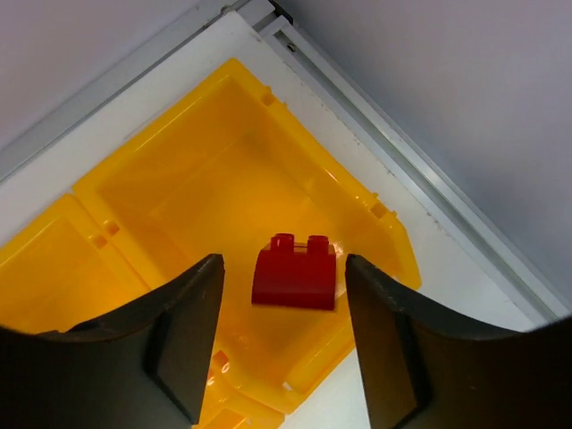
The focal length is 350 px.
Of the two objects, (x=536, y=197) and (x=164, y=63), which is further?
(x=164, y=63)

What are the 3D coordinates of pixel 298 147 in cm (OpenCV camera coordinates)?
(0.8, -3.6, 19.8)

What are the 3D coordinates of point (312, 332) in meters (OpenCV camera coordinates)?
(0.020, 0.081, 0.238)

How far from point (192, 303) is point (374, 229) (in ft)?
0.394

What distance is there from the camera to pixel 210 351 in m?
0.128

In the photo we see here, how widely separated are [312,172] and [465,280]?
14.5cm

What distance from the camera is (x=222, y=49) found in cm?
29.2

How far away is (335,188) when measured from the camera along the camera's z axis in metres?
0.198

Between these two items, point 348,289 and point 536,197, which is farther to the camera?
point 536,197

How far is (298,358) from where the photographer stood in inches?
8.24

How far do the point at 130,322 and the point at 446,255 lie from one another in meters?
0.239

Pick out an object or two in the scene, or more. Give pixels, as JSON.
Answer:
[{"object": "red brick", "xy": [293, 281]}]

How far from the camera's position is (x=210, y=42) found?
294mm

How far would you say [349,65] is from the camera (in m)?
0.297

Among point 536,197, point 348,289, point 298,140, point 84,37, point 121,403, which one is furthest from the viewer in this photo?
point 84,37

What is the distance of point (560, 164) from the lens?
0.201 m

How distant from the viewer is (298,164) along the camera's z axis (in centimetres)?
22.4

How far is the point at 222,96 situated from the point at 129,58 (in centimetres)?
14.9
